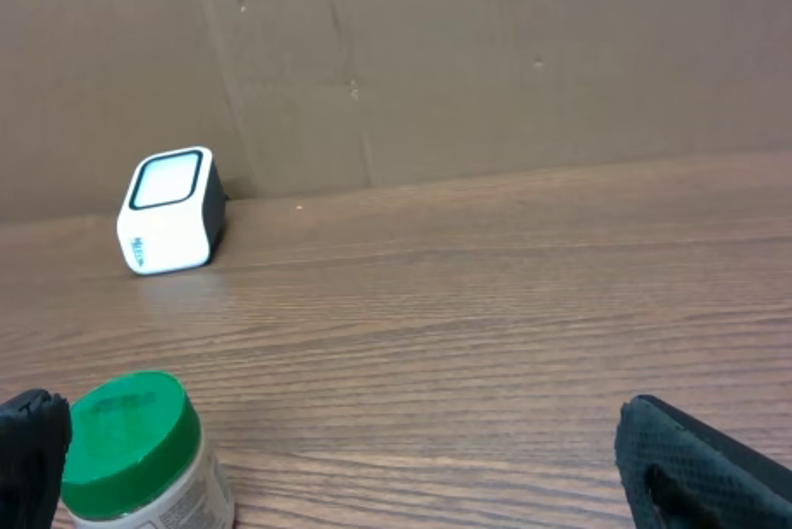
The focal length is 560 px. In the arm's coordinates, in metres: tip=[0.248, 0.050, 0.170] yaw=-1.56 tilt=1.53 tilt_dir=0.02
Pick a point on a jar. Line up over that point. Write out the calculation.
Jar: at (145, 483)
Going straight down, the gripper lands: below the picture
Gap right in the picture: about -0.114 m
Gap up in the picture: about 0.089 m
Picture right, in the arm's axes = (cos(yaw), sin(yaw)) = (cos(-1.56), sin(-1.56)) = (0.011, -1.000)
Picture up, in the arm's axes = (-sin(yaw), cos(yaw)) = (1.000, 0.011)
Move = gap right * picture right + gap up * picture up = -0.114 * (0.011, -1.000) + 0.089 * (1.000, 0.011) = (0.088, 0.115) m
Goal = tip + move = (0.248, 0.050) + (0.088, 0.115) = (0.336, 0.165) m
Distance to move = sqrt(0.088^2 + 0.115^2) = 0.145 m
Already lined up (within 0.02 m)? 0.145 >= 0.02, so no
